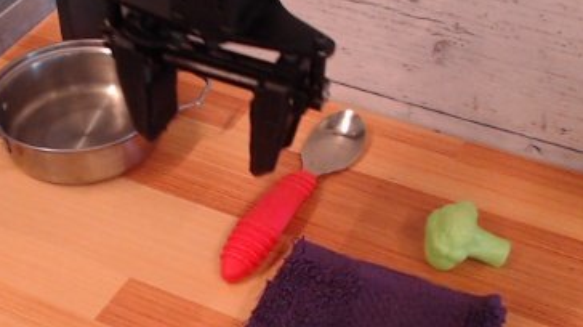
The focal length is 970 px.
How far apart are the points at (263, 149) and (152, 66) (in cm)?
6.0
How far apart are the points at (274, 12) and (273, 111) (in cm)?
4.1
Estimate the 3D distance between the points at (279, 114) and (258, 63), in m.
0.025
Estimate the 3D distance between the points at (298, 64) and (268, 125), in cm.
2.8
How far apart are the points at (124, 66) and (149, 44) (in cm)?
1.4
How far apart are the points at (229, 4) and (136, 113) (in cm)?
7.8
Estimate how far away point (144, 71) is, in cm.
40.9
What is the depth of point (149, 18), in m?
0.406
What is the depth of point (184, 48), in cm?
40.4
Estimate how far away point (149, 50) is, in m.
0.406
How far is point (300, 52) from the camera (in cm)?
37.6
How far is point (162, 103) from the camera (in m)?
0.437
